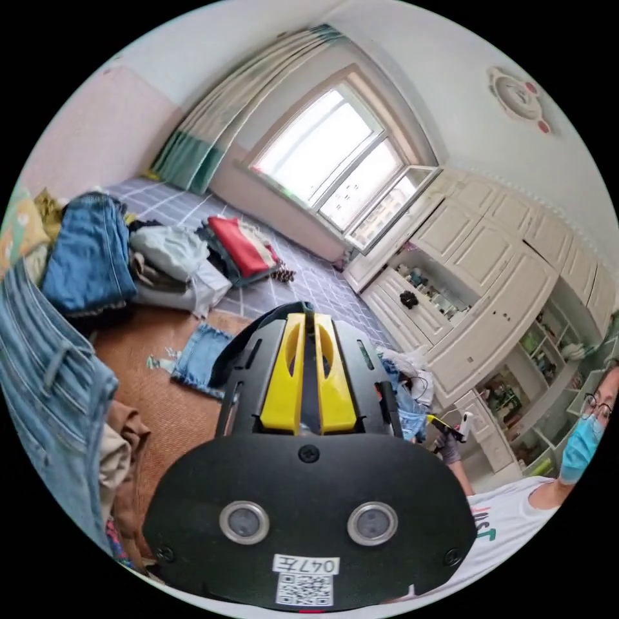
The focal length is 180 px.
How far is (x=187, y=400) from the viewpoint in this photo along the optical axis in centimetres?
47.5

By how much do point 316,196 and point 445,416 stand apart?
4.406 meters

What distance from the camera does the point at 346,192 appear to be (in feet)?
11.095

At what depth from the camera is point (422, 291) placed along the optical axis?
2.748 metres

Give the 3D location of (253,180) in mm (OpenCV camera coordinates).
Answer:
(-902, -2111, 2327)

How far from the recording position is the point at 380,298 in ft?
10.247

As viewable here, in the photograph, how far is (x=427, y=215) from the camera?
2.664 m

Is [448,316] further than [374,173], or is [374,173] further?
[374,173]

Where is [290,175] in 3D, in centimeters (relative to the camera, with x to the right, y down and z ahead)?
(-39.2, -266.8, 287.9)

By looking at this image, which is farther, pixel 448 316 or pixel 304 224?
pixel 304 224

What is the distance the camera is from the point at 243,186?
7.668ft

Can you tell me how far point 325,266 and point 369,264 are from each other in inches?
35.58

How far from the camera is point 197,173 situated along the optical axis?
170.7cm

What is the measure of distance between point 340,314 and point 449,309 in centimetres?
182.7

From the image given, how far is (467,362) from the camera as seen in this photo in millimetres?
1855

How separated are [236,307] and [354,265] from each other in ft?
10.368

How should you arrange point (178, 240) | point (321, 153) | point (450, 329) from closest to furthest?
point (178, 240) < point (450, 329) < point (321, 153)

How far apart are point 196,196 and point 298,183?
2033 millimetres

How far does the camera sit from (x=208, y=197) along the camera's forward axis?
207.2 centimetres

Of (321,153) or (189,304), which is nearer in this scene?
(189,304)

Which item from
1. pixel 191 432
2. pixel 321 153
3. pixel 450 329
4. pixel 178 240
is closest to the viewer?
pixel 191 432

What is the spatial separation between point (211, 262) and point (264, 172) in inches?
98.77

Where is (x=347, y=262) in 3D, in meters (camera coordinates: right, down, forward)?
(0.810, -1.160, 3.907)
